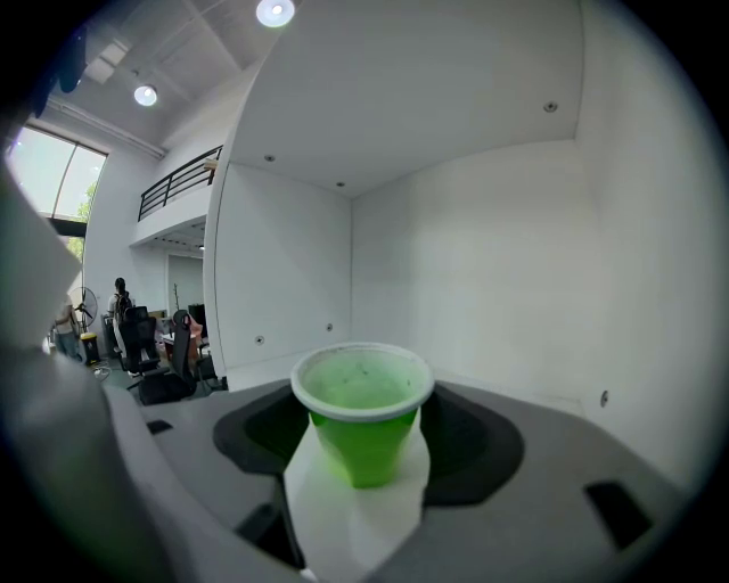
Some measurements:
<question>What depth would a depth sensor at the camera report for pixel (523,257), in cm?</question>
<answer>Looks like 15.1 centimeters.</answer>
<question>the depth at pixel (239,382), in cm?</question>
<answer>About 17.4 centimeters.</answer>
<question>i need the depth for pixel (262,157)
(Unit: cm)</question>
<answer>Roughly 18.9 centimeters.</answer>
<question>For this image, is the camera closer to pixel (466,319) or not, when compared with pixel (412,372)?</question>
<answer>No.</answer>
